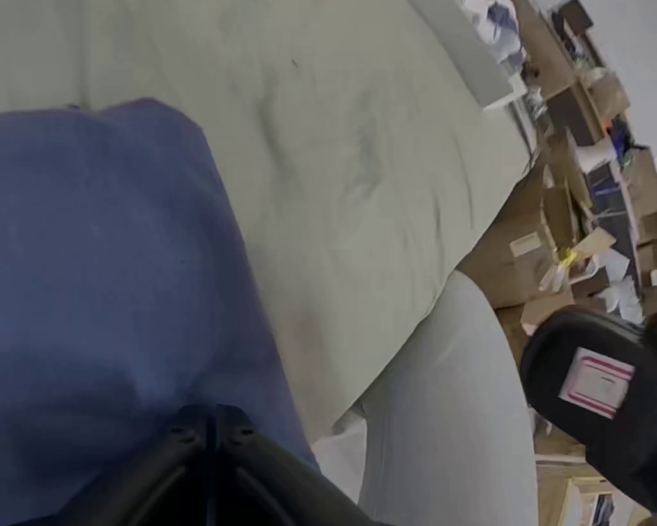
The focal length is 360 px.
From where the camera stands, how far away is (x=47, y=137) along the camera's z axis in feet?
0.31

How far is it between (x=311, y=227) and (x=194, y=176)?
7.0 centimetres

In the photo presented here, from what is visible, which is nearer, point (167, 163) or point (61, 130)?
point (61, 130)

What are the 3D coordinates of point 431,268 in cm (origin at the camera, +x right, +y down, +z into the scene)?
(7.5, 0.4, 26.3)

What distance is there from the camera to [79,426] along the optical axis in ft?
0.28

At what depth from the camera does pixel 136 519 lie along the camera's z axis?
0.05 meters

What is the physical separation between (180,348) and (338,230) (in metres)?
0.11

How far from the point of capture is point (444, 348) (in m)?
0.25

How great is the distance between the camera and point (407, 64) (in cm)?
35.6

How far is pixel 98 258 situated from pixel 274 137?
0.12 meters

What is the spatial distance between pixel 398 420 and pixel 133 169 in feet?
0.73

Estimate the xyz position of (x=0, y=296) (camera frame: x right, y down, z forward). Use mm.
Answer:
(-93, 11, 75)

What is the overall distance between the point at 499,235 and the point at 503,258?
0.317 feet

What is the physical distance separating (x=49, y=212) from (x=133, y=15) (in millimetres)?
126

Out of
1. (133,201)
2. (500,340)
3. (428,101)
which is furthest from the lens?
(428,101)

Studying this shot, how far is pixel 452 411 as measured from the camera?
0.23 meters

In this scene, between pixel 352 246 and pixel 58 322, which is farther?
pixel 352 246

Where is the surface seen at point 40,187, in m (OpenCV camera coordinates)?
(-0.089, -0.024, 0.088)

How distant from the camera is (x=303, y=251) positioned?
0.586 feet

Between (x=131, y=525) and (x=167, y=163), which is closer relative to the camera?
(x=131, y=525)

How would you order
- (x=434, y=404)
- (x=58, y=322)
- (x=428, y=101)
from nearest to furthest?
(x=58, y=322)
(x=434, y=404)
(x=428, y=101)

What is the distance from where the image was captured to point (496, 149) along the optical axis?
49.6cm

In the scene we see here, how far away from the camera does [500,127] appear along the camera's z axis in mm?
565
